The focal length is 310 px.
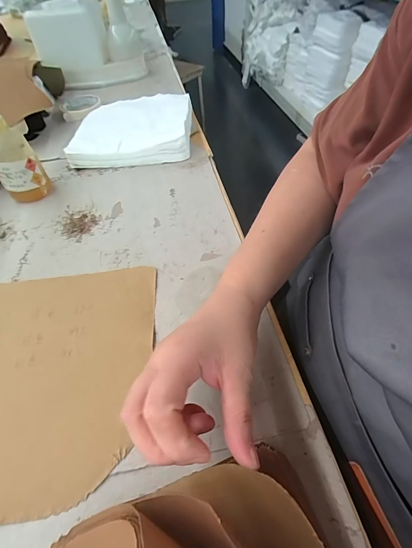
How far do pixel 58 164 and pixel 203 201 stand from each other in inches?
11.54

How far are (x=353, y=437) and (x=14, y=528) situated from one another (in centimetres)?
26.4

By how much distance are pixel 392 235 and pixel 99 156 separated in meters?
0.487

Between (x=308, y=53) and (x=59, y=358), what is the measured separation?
90.92 inches

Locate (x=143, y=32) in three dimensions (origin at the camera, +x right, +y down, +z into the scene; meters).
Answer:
(-0.203, -0.779, 0.998)

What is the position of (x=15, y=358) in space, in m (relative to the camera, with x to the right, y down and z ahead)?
(-0.190, 0.085, 0.309)

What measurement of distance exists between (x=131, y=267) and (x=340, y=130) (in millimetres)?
265

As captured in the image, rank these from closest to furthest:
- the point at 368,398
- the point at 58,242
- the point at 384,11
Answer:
1. the point at 368,398
2. the point at 58,242
3. the point at 384,11

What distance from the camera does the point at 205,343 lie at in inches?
8.01

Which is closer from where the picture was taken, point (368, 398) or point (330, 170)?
point (368, 398)

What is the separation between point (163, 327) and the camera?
1.071ft

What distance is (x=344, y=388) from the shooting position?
0.253 metres

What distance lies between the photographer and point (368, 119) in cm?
22.6

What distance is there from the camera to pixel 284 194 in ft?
1.006

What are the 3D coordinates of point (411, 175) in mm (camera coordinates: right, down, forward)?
(119, -57, 179)

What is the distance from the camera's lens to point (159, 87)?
2.803ft

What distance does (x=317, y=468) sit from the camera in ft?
0.770

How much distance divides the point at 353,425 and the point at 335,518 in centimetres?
6.4

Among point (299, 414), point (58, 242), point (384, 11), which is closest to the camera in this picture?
point (299, 414)

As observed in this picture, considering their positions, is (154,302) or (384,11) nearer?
(154,302)

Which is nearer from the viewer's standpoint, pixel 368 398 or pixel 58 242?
pixel 368 398

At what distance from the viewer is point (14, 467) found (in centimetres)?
24.7

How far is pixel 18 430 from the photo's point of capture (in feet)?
0.871
